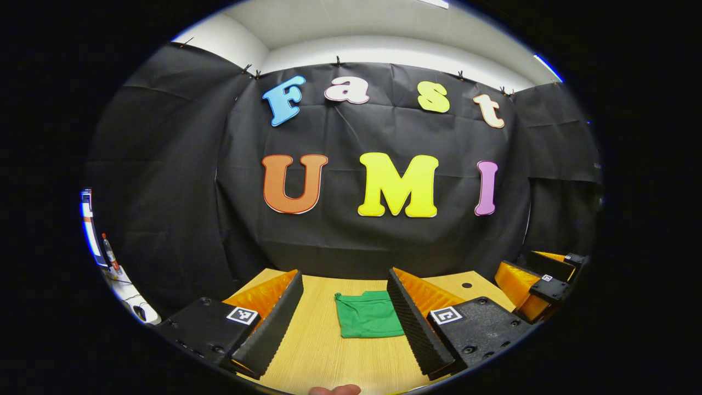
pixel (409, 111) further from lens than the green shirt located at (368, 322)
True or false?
true
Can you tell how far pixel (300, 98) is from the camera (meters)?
0.758
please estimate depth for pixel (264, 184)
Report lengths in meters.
0.747
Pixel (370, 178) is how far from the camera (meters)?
0.719
